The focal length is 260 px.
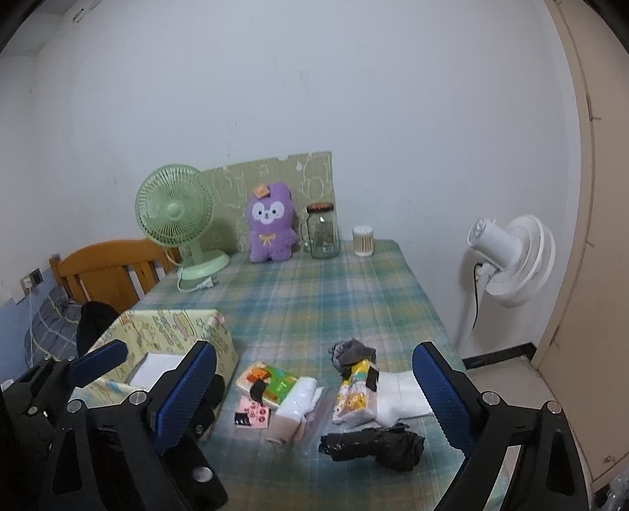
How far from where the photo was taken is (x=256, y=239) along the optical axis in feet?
2.286

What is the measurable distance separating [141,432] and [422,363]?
0.110 meters

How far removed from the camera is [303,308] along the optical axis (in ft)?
1.589

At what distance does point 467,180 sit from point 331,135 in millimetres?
449

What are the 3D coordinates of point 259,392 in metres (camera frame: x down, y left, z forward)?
(0.162, 0.065, 0.268)

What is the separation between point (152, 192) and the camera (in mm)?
530

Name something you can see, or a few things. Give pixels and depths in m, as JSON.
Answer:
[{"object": "purple plush", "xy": [271, 228], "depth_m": 0.683}, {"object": "green fan", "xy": [175, 219], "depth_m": 0.560}, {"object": "plaid-covered table", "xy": [316, 286], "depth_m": 0.556}, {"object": "printed pack", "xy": [353, 394], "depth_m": 0.245}, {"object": "black bag", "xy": [374, 446], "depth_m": 0.186}, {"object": "jar", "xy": [323, 232], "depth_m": 0.668}]

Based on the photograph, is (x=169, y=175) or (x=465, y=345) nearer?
(x=169, y=175)

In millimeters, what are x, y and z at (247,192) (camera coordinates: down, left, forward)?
(-194, 204, 749)

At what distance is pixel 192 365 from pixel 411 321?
391mm

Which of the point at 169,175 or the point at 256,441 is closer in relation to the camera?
the point at 256,441

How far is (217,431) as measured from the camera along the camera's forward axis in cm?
24.3

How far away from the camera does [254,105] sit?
64.2 centimetres

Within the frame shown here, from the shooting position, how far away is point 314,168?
0.715 m

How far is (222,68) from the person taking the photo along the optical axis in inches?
23.23

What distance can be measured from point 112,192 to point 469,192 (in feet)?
4.189

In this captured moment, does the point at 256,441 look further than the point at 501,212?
No

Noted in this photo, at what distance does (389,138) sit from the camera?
66.8cm
